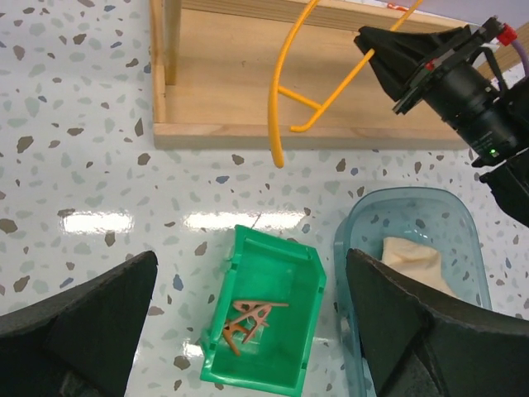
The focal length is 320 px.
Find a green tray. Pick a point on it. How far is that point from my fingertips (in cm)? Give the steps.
Where the fingertips would meet: pixel (251, 254), depth: about 14.8 cm
Green tray: pixel (273, 269), depth: about 46.1 cm
Forward = object depth - fingertip depth = 46.1 - 14.8 = 31.3 cm
Right of the fingertips: about 1.3 cm
Down from the fingertips: about 7.3 cm
Straight-line distance = sqrt(forward^2 + right^2 + down^2) = sqrt(31.3^2 + 1.3^2 + 7.3^2) = 32.2 cm
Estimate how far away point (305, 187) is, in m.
0.504
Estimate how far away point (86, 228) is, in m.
0.402
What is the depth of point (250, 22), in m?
0.518
